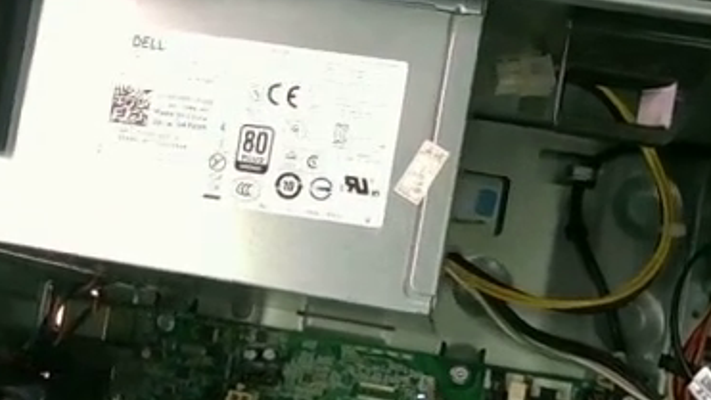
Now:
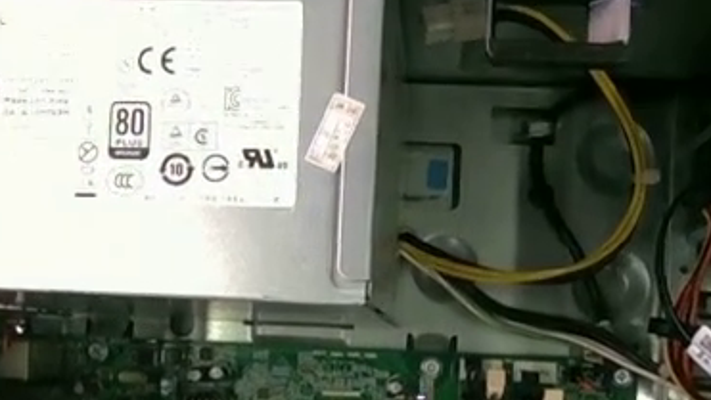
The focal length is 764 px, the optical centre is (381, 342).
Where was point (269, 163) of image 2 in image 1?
[364, 190]
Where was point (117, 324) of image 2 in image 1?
[184, 300]
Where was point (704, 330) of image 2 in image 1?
[705, 370]
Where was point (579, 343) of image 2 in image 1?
[595, 369]
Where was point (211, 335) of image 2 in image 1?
[266, 321]
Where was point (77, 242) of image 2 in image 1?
[199, 234]
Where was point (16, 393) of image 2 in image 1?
[97, 351]
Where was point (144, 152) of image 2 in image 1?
[264, 168]
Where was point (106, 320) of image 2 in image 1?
[174, 296]
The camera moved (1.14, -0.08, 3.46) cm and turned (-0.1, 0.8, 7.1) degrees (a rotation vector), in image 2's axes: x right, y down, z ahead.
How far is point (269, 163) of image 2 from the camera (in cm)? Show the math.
Match in image 1: (364, 190)
Lens distortion: small
Without the rotation = (364, 190) rotated by (0.1, -0.8, -7.1) degrees = (335, 192)
Disparity in x = 335 - 269 = 66 px
Pixels from centre = 335 - 381 = -46 px
Depth = (focal length * move right - pixels from centre * move ahead) / disparity = (764 * 1.14 - (-46) * 3.46) / 66 = (870.96 - (-159.16)) / 66 = 1030.12 / 66 = 15.6 cm
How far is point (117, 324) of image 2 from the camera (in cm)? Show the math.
Match in image 1: (184, 300)
Lens distortion: small
Without the rotation = (184, 300) rotated by (0.1, -0.8, -7.1) degrees = (169, 324)
Disparity in x = 169 - 117 = 52 px
Pixels from centre = 169 - 381 = -212 px
Depth = (focal length * move right - pixels from centre * move ahead) / disparity = (764 * 1.14 - (-212) * 3.46) / 52 = (870.96 - (-733.52)) / 52 = 1604.48 / 52 = 30.9 cm
